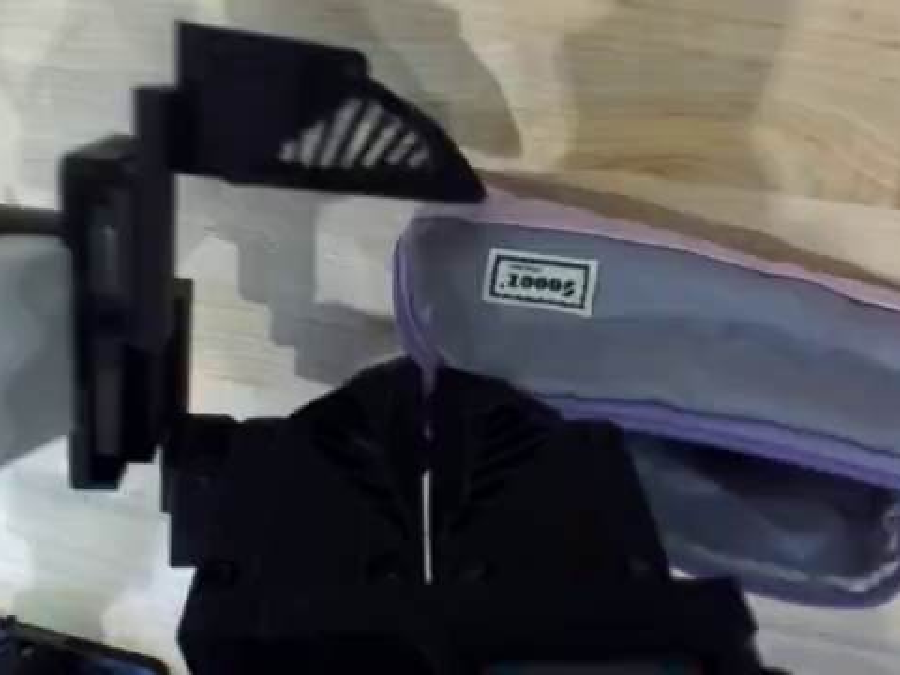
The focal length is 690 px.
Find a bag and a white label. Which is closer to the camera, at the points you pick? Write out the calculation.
Bag: at (792, 385), depth ≈ 21.6 cm
White label: at (546, 282), depth ≈ 24.4 cm
Depths: 21.6 < 24.4
Closer to the camera: bag
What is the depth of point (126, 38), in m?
0.299
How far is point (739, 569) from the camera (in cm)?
23.6
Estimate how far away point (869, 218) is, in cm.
26.6
